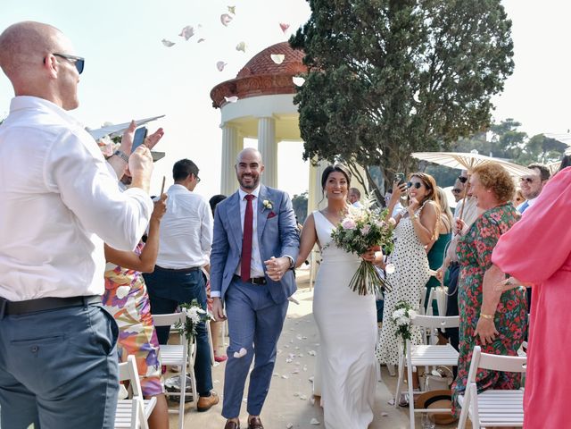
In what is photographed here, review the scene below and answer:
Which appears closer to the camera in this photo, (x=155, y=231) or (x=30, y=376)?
(x=30, y=376)

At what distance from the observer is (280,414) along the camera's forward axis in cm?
514

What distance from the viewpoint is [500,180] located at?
3814mm

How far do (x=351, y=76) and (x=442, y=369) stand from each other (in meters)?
10.6

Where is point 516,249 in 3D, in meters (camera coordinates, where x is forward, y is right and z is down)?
(2.41, 1.17, 0.18)

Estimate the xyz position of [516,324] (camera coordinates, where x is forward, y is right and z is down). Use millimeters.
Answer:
(3805, 1851, 884)

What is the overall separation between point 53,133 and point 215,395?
4343 millimetres

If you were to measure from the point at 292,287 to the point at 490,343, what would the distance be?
1.80m

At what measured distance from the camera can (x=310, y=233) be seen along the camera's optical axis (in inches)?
191

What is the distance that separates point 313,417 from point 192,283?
1974 mm

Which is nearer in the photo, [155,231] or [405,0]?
[155,231]

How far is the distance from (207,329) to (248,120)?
47.7ft

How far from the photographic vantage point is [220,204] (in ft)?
15.3

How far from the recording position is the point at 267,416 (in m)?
5.11

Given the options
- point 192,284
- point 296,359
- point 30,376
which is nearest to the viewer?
point 30,376

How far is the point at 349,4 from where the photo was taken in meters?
14.8

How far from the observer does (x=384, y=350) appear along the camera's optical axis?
6.11 m

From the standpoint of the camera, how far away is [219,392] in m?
5.85

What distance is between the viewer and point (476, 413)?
2.98 meters

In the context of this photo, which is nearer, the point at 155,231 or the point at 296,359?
the point at 155,231

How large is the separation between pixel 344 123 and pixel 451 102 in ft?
11.6

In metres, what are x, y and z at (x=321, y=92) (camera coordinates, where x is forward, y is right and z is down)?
(15.31, 1.17, -3.93)

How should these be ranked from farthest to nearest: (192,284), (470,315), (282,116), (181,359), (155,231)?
1. (282,116)
2. (192,284)
3. (181,359)
4. (470,315)
5. (155,231)
